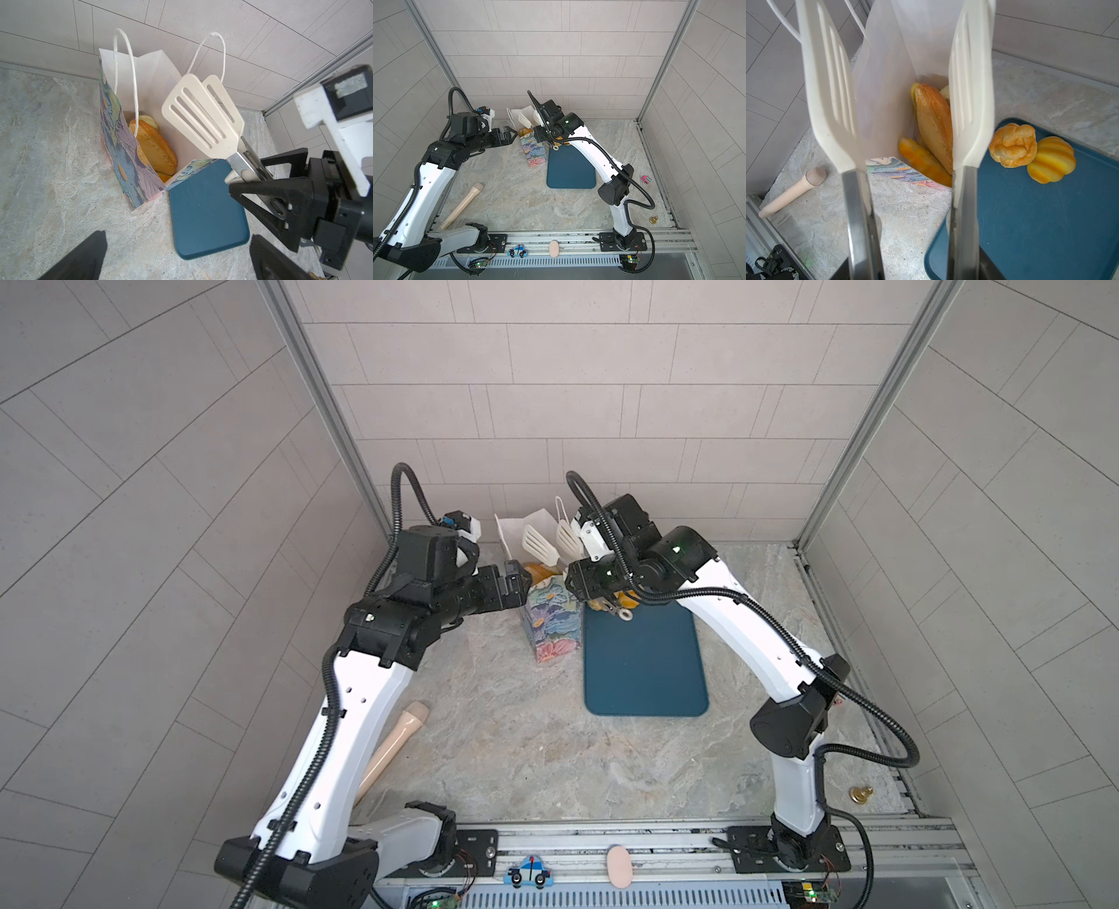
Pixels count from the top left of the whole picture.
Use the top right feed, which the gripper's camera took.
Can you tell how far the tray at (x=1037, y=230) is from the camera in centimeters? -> 32.3
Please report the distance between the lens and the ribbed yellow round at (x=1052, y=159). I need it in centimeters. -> 31.7
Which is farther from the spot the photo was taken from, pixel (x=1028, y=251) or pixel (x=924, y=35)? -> pixel (x=1028, y=251)
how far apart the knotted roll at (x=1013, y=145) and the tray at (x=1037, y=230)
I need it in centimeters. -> 16.1
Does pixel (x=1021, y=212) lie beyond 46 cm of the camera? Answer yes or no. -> no
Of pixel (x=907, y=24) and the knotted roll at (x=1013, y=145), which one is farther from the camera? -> knotted roll at (x=1013, y=145)
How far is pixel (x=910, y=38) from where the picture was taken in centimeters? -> 24.2
